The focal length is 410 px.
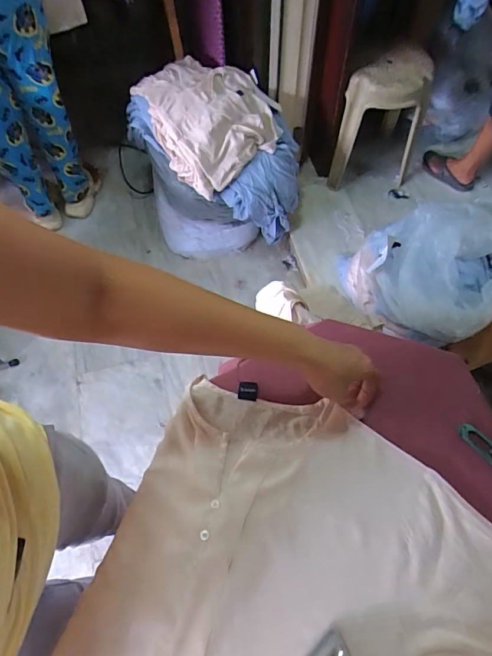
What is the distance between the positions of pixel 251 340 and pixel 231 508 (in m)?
0.211

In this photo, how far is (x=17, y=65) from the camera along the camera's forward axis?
45.81 inches

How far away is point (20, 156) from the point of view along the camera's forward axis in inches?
56.50

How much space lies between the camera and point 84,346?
147.2 centimetres

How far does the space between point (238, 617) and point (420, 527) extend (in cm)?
21.4

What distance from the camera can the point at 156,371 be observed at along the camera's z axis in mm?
1402

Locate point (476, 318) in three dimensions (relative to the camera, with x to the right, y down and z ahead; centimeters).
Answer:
(60.4, -2.4, 106.3)

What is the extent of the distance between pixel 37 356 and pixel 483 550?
144.6 cm

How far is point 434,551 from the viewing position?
428 millimetres

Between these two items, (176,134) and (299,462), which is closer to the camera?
(299,462)

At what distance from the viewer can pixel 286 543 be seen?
443mm

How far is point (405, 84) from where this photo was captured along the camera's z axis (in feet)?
4.127

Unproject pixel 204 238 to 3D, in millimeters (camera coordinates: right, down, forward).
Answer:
(-158, -340, 1544)

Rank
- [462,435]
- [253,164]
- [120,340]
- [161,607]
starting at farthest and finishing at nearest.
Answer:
[253,164], [462,435], [161,607], [120,340]

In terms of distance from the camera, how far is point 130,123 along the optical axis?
144.2cm

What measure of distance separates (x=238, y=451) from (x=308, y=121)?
1476mm

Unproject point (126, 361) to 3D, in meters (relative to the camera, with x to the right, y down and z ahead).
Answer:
(-0.417, 0.116, 1.419)

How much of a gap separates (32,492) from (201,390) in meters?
0.223

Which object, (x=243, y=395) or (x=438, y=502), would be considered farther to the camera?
(x=243, y=395)

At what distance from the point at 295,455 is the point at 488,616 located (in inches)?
9.35

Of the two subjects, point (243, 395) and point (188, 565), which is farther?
point (243, 395)

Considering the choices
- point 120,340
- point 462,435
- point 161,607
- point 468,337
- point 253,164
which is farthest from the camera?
point 253,164

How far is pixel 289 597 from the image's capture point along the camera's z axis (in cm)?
41.6
